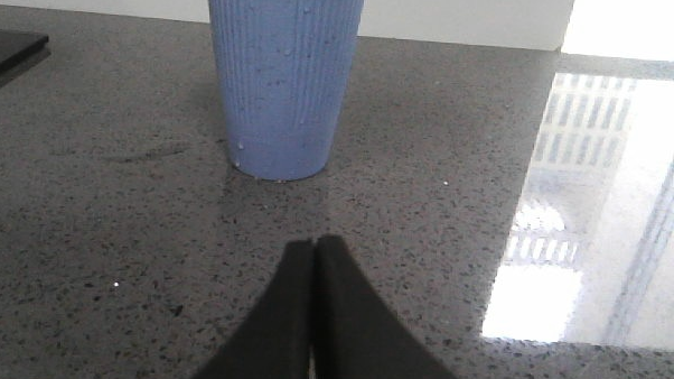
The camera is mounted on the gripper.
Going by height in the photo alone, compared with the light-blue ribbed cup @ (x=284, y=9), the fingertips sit lower.
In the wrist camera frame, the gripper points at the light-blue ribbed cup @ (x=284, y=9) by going up.
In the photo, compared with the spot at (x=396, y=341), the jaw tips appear higher.
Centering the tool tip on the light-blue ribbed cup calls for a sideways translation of 0.5 inches left.
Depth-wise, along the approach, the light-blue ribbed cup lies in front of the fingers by 5.6 inches.
